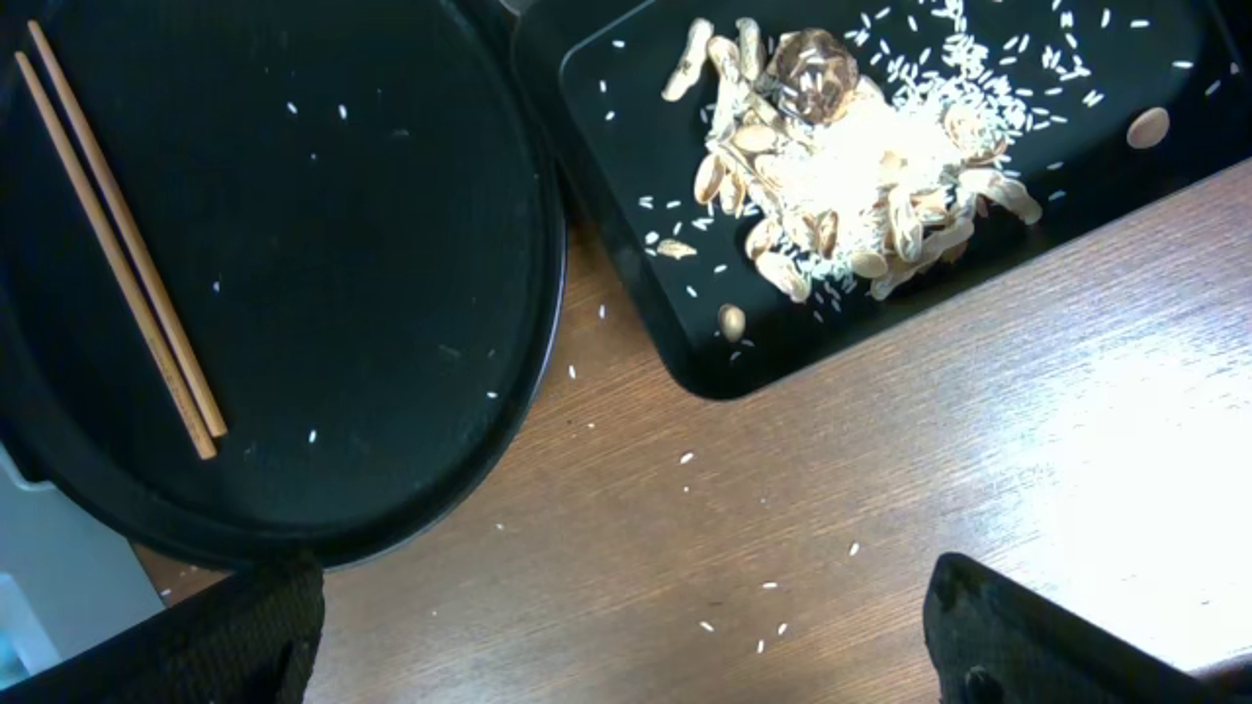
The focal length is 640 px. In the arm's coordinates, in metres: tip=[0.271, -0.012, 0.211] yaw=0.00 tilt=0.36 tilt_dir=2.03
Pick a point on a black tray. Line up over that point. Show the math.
Black tray: at (632, 155)
Going straight down, the gripper lands at: (693, 385)
Offset right in the picture: about -0.032 m
Offset up in the picture: about 0.104 m
Picture right, in the arm's axes = (cos(yaw), sin(yaw)) = (cos(0.00), sin(0.00)) = (1.000, 0.000)
Picture up, in the arm's axes = (-sin(yaw), cos(yaw)) = (0.000, 1.000)
Move = offset right * picture right + offset up * picture up = -0.032 * (1.000, 0.000) + 0.104 * (0.000, 1.000) = (-0.032, 0.104) m
New position = tip + move = (0.271, -0.012) + (-0.032, 0.104) = (0.239, 0.092) m
Distance to move = sqrt((-0.032)^2 + 0.104^2) = 0.109 m
Lined up already (within 0.02 m)? 0.109 >= 0.02, so no
